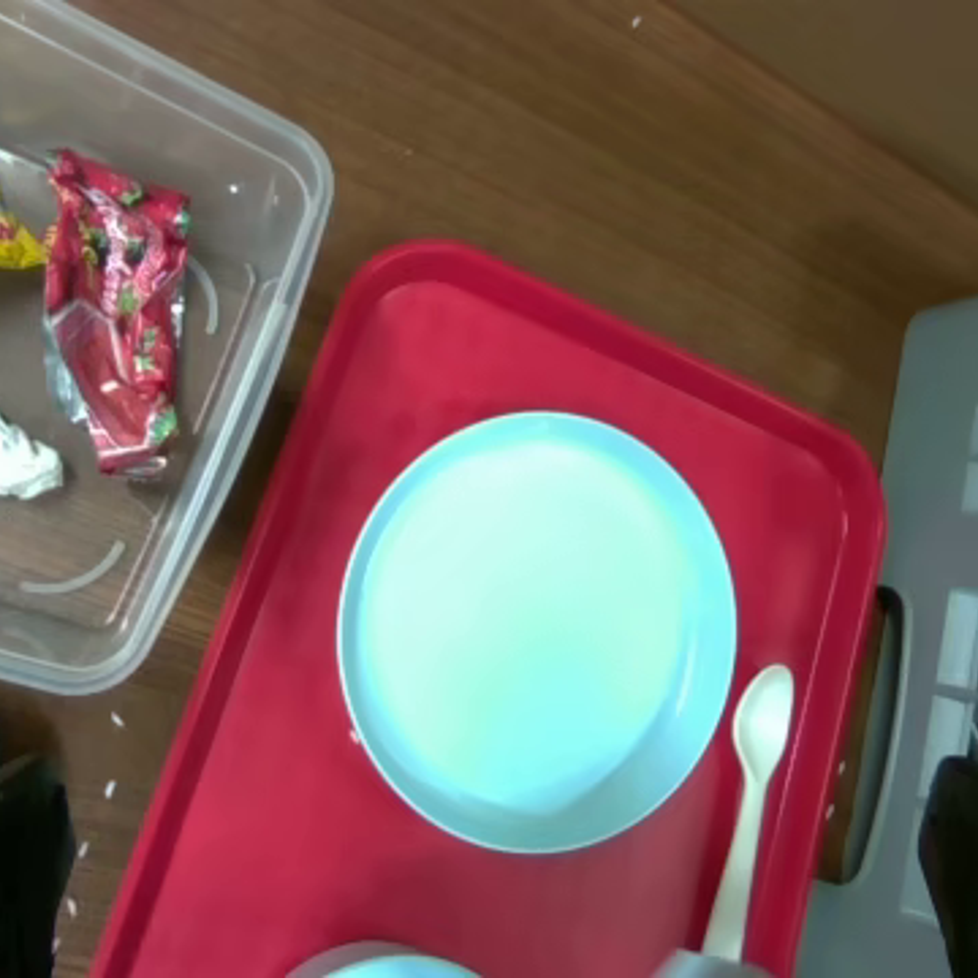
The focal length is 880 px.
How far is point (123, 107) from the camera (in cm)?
28.5
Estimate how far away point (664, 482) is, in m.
0.410
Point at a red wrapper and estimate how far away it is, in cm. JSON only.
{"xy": [118, 234], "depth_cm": 32.9}
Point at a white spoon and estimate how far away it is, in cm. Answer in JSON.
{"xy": [764, 704], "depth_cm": 42.5}
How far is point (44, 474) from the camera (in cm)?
31.9
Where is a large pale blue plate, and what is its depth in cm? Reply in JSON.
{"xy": [536, 599], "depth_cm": 39.4}
